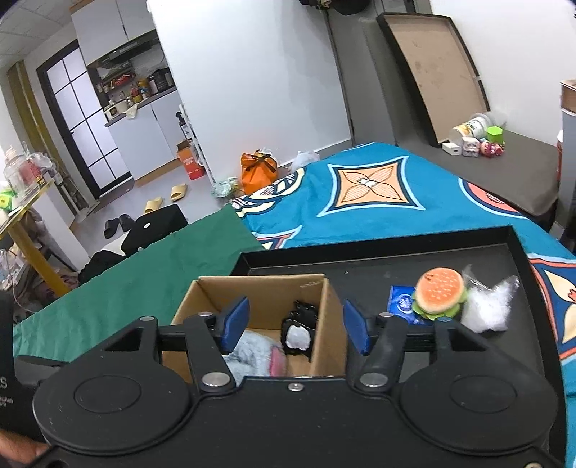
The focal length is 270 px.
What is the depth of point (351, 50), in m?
1.17
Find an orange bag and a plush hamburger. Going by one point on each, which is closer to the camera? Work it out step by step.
Orange bag: pixel (259, 168), depth ~ 132.8 cm
Plush hamburger: pixel (439, 295), depth ~ 23.3 cm
Depths: 23.3 < 132.8
Answer: plush hamburger
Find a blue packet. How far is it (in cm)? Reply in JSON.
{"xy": [400, 299], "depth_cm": 27.6}
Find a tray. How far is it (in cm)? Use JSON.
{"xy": [363, 270], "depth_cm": 35.2}
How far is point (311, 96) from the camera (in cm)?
142.9
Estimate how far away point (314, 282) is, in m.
0.24
